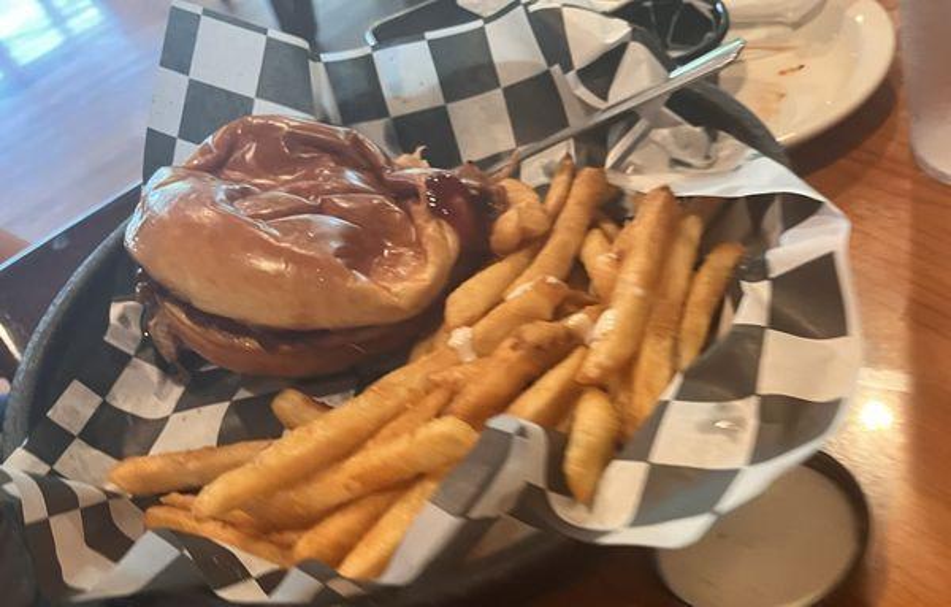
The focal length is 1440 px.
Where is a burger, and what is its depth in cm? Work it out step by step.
Location: (300, 246)
Edges: (138, 262), (484, 227)
Size in the image = √((484 − 138)² + (262 − 227)²) = 348 px
Physical size ≈ 11.9 cm
Depth = focal length × physical size ÷ size in the image = 1440 × 11.9 ÷ 348 = 49.2 cm
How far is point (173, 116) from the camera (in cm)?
57.9
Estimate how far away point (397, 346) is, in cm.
49.8
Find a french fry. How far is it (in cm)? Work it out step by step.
Location: (320, 439)
Edges: (197, 512), (454, 357)
Size in the image = √((454 − 197)² + (512 − 357)²) = 300 px
Physical size ≈ 8.8 cm
Depth = focal length × physical size ÷ size in the image = 1440 × 8.8 ÷ 300 = 42.2 cm
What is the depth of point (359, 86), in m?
0.58
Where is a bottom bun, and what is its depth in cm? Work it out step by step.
Location: (273, 343)
Edges: (149, 330), (419, 333)
Size in the image = √((419 − 149)² + (333 − 330)²) = 270 px
Physical size ≈ 9.2 cm
Depth = focal length × physical size ÷ size in the image = 1440 × 9.2 ÷ 270 = 49.1 cm
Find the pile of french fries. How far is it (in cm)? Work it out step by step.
Location: (477, 366)
Edges: (149, 523), (734, 243)
Size in the image = √((734 − 149)² + (523 − 243)²) = 649 px
Physical size ≈ 19.3 cm
Depth = focal length × physical size ÷ size in the image = 1440 × 19.3 ÷ 649 = 42.8 cm
